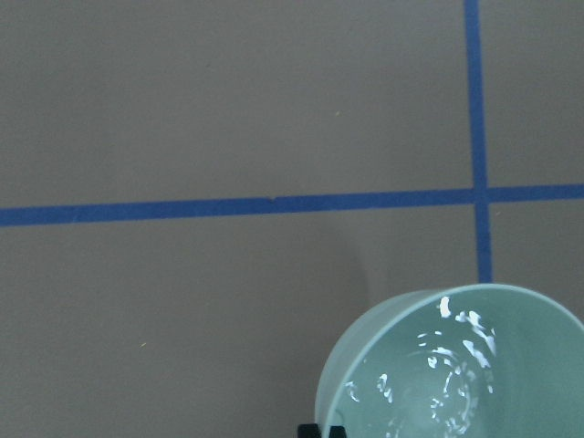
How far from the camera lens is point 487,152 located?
0.271m

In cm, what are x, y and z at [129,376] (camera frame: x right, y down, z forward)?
(-9.4, 9.0, 24.4)

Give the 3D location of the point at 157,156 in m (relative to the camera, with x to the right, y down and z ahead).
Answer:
(-0.077, -0.037, 0.241)

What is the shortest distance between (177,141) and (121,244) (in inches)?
2.60

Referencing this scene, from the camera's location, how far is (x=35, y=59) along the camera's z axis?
22.9 cm

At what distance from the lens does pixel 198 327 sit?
0.249 meters

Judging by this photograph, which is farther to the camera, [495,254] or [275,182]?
[495,254]

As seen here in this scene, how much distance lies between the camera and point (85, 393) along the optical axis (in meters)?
0.241

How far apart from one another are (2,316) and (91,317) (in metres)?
0.047

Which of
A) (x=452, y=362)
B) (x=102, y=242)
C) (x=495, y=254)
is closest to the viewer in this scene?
(x=452, y=362)

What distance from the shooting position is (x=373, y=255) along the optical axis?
26.3 centimetres

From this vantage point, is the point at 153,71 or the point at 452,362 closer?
the point at 452,362

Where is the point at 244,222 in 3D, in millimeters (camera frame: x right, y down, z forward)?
(-28, 1, 250)

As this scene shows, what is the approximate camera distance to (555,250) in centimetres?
27.9

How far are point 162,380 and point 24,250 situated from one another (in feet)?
0.349

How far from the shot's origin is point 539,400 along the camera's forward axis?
200 millimetres

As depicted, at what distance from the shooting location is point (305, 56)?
0.824 feet

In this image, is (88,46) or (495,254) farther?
(495,254)

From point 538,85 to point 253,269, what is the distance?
218mm

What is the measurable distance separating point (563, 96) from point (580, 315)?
0.481ft

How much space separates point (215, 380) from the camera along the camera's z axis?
0.252 m

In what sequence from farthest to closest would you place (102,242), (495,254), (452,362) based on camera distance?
(495,254), (102,242), (452,362)

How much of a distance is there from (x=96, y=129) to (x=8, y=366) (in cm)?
14.1
